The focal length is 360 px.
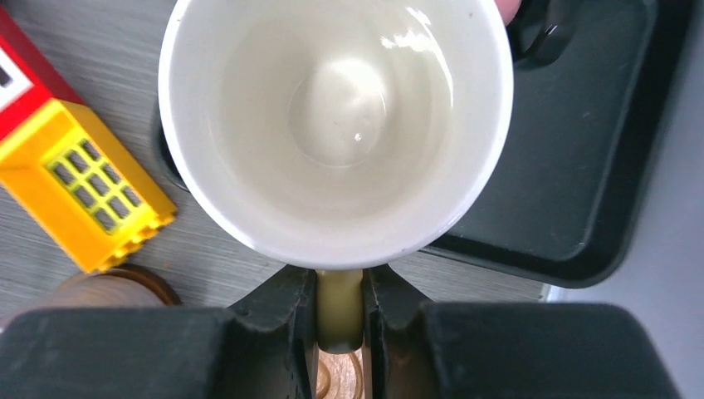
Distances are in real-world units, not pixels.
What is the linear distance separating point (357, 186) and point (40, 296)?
0.296 meters

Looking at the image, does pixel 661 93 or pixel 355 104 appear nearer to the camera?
pixel 355 104

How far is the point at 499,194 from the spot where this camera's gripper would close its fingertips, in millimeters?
171

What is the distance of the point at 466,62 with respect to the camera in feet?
0.290

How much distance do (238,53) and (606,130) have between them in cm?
28.5

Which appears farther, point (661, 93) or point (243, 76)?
point (661, 93)

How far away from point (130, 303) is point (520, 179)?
0.289 meters

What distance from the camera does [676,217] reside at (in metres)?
0.238

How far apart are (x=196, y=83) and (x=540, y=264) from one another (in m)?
0.265

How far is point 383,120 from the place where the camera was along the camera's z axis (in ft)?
0.393

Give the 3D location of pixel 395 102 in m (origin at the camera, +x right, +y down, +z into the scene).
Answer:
(0.015, -0.033, 0.116)

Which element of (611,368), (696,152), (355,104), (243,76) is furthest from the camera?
(696,152)

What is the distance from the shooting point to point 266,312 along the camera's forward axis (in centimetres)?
7.5

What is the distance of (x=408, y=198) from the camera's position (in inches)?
3.86

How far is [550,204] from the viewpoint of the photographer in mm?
272

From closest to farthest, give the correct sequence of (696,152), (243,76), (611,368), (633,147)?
(611,368)
(243,76)
(696,152)
(633,147)

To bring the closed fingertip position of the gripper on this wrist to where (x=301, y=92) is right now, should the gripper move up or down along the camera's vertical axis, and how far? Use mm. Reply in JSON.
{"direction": "up", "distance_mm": 55}

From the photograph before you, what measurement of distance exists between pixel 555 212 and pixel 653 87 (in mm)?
109

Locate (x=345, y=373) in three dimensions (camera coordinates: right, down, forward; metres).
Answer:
(-0.001, 0.128, 0.271)

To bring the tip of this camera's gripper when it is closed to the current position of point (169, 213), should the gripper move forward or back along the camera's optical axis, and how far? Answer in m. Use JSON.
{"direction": "forward", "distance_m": 0.105}

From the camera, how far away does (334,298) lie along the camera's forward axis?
10.1 cm

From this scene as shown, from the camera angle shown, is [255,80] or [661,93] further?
[661,93]

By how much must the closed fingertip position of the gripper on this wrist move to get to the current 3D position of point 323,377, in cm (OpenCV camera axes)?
(-1.5, 11.4, 12.3)

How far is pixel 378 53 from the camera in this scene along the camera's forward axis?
0.109 m

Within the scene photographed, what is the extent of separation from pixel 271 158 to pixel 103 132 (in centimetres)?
20.6

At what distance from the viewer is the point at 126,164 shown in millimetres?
247

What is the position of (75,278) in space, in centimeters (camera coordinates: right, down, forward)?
(-19.9, 5.5, 25.9)
